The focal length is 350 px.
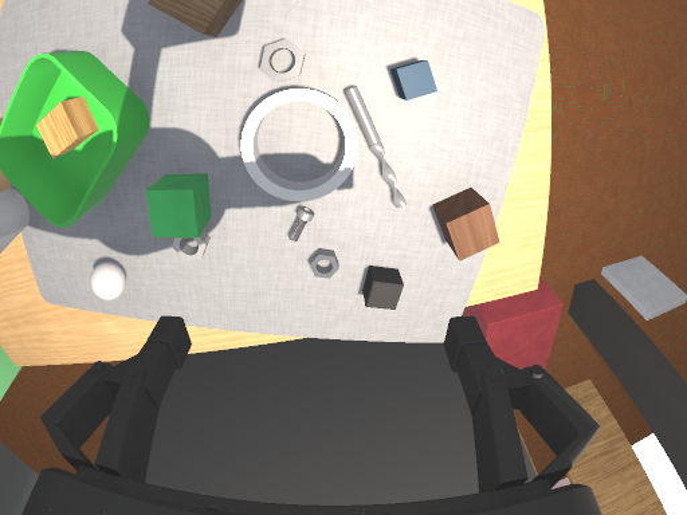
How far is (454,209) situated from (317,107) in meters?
0.151

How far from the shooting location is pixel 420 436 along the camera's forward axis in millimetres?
573

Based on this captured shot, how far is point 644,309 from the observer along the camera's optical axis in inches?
46.94

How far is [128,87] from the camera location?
0.822ft

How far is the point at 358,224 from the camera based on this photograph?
13.34 inches

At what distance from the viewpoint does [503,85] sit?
274mm

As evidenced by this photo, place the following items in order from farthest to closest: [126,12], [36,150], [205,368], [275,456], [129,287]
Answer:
[205,368]
[275,456]
[129,287]
[36,150]
[126,12]

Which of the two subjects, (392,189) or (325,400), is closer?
(392,189)

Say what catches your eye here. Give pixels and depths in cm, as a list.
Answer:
- nut (328, 268): 35.5 cm
- cube (179, 205): 26.9 cm
- bolt (301, 223): 32.1 cm
- block (413, 79): 24.8 cm

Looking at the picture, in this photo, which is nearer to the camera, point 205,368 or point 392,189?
point 392,189

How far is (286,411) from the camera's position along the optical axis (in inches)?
26.62

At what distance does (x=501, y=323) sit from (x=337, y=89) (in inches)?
46.18

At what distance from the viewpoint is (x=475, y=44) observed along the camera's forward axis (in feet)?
0.837

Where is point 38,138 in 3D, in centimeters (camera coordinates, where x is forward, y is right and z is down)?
(25.5, -32.1, -12.5)

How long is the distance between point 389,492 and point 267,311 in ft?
1.253

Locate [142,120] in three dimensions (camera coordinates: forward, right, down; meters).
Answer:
(0.257, -0.176, -0.121)

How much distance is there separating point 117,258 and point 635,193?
197.9cm

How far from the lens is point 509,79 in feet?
0.891
